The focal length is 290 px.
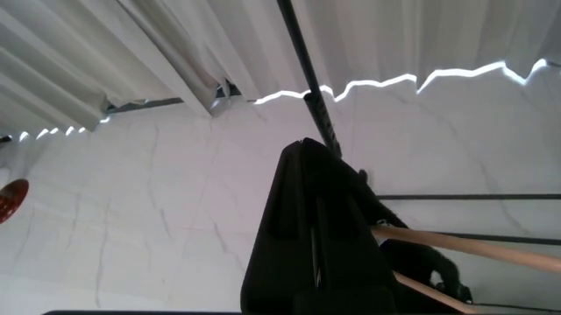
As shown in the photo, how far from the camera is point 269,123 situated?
1.619 m

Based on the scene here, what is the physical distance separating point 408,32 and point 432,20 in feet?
0.326

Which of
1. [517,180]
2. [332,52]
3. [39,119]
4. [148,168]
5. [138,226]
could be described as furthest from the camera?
[39,119]

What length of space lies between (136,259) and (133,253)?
0.145 feet

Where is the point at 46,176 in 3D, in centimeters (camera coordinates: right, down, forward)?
(-175.5, 13.0, 211.7)

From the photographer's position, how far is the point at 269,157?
150.9cm

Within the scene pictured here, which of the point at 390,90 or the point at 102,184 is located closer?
the point at 390,90

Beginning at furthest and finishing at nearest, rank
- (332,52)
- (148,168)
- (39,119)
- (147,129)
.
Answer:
(39,119) > (147,129) > (148,168) > (332,52)

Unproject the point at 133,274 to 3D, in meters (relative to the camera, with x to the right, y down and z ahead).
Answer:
(-0.744, 0.589, 1.439)

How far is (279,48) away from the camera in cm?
141.3

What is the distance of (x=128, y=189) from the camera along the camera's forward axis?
175.4cm

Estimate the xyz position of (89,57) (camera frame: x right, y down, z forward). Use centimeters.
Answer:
(-117.3, -63.2, 173.7)

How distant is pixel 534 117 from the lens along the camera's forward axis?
115.3 cm

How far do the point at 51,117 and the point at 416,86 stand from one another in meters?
2.573

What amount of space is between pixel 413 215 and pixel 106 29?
176.9 centimetres

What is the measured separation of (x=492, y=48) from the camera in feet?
4.028

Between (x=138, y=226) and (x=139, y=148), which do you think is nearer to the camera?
(x=138, y=226)

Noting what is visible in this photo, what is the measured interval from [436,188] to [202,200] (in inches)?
44.21

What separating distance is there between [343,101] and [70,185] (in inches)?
75.60

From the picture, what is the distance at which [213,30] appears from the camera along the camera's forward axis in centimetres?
133.0

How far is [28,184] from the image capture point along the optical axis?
7.063ft

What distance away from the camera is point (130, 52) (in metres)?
1.616

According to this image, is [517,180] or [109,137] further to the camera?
[109,137]
